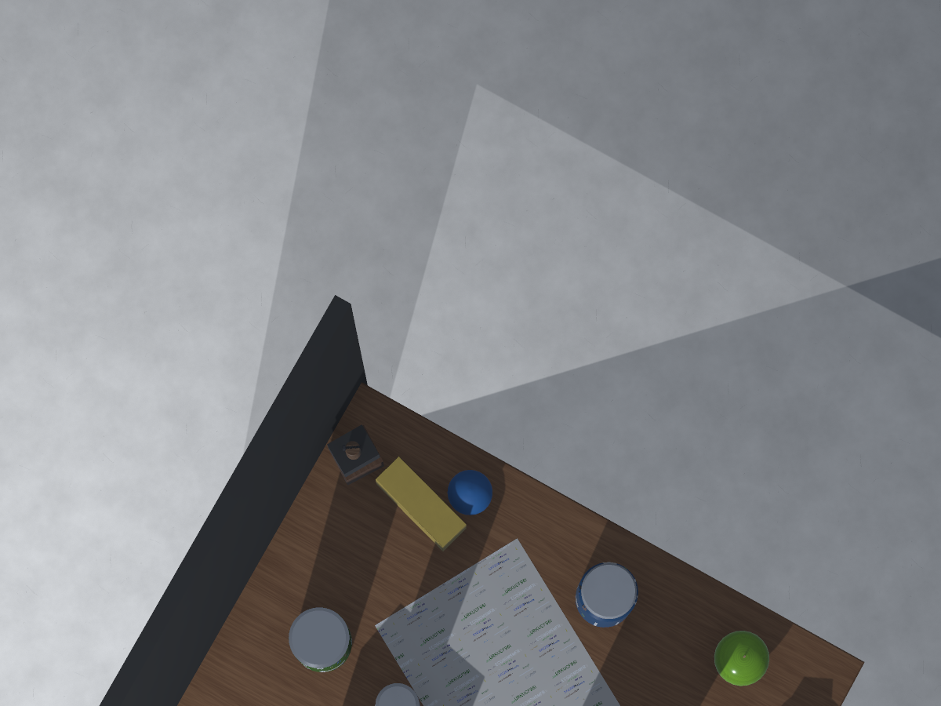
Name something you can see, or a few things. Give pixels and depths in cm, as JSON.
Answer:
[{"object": "block", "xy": [420, 504], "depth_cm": 390.8}, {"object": "ball", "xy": [470, 492], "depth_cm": 391.5}]

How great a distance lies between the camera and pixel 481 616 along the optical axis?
3948 mm

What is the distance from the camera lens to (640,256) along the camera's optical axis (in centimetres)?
468.2

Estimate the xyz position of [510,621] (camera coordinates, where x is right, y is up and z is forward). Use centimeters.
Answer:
(5.0, -33.7, 394.8)

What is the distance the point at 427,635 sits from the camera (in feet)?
12.94

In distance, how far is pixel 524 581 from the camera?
3955 mm

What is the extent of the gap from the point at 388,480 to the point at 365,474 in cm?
5.5

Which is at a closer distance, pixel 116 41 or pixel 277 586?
pixel 277 586

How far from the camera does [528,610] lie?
3.95 metres

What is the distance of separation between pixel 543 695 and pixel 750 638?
26.9 cm

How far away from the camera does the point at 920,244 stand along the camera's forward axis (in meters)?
4.69

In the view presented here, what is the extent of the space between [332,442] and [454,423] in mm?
765

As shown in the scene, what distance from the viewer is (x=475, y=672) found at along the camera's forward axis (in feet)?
12.92

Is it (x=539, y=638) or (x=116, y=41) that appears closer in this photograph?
(x=539, y=638)

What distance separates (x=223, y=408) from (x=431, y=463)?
0.74 m

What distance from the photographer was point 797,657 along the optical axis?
3942 millimetres

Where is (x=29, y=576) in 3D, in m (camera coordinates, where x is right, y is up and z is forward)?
(-0.646, -0.327, 4.607)
